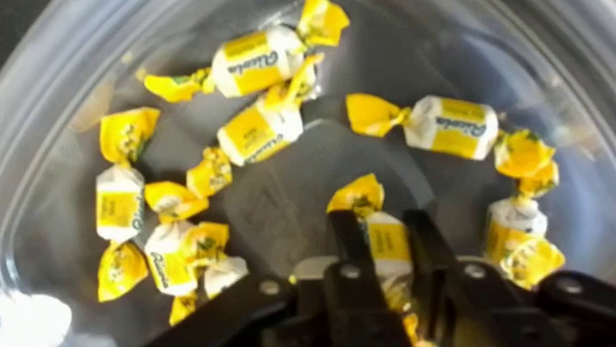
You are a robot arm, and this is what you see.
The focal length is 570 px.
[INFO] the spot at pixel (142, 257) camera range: 18.8 cm.
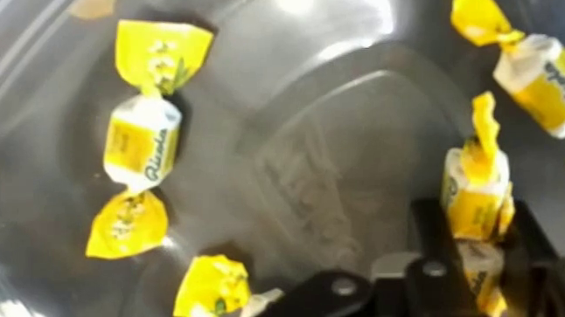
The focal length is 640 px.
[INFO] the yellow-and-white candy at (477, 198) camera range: 14.5 cm.
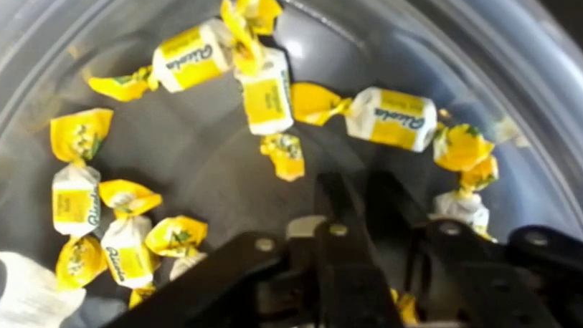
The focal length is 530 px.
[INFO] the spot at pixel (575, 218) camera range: 15.8 cm.
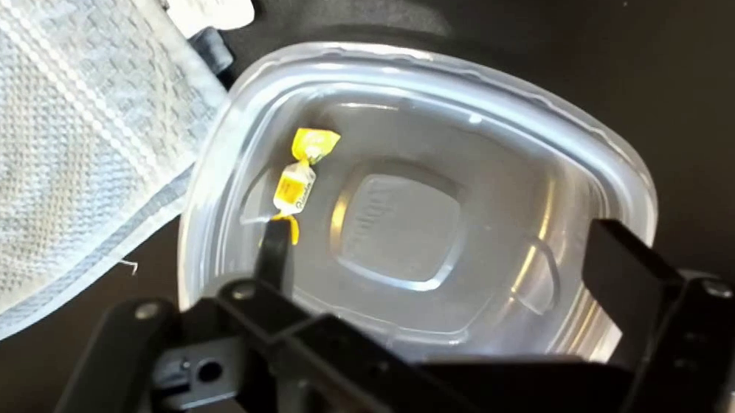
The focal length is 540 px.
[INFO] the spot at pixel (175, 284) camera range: 28.9 cm.
